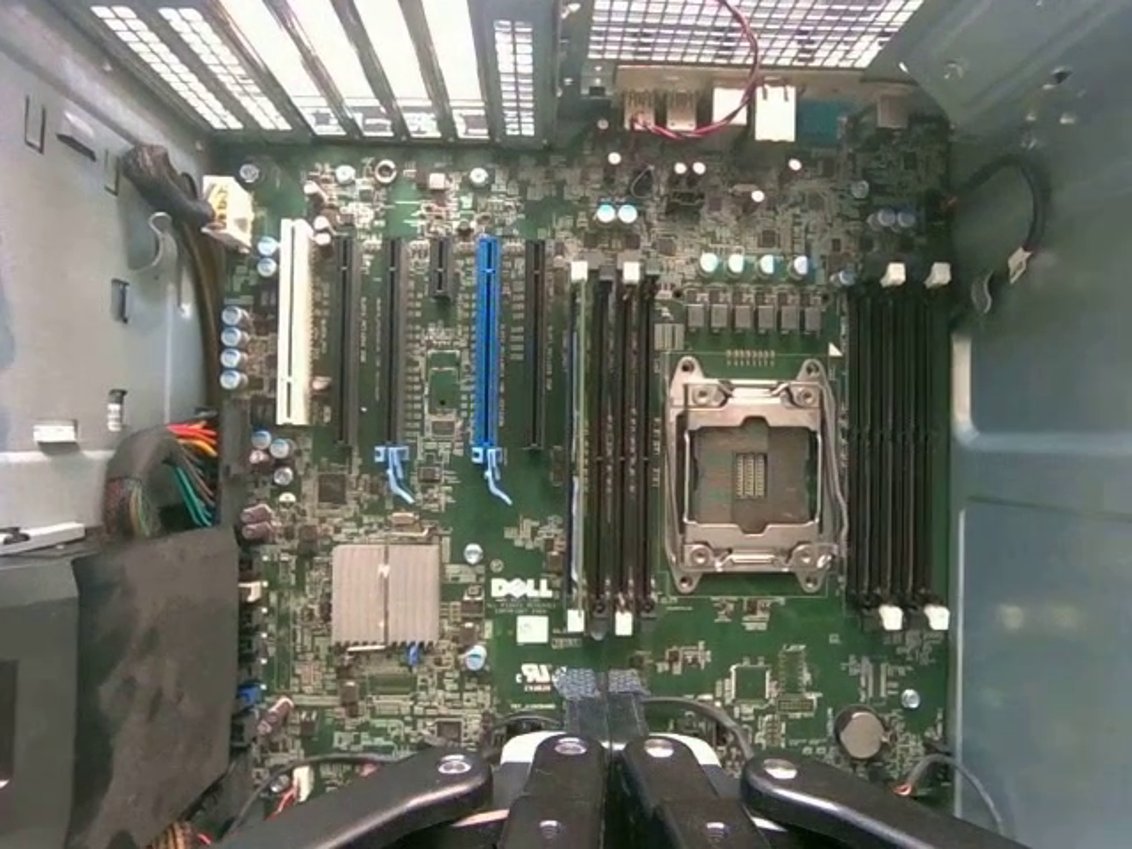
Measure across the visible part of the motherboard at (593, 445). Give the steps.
Actual size ≈ 31.3 cm
Endpoints: (242, 444), (945, 447)
Apparent size = sqrt((945 - 242)^2 + (447 - 444)^2) = 703 px
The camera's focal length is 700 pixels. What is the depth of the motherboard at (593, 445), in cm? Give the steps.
Distance from the camera = focal length * actual size / apparent size = 700 * 31.3 / 703 = 31.2 cm
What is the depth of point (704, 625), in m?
0.31
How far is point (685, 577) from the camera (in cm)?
31.0
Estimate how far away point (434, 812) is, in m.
0.08
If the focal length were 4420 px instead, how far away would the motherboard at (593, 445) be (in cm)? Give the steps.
Distance from the camera = focal length * actual size / apparent size = 4420 * 31.3 / 703 = 196.8 cm
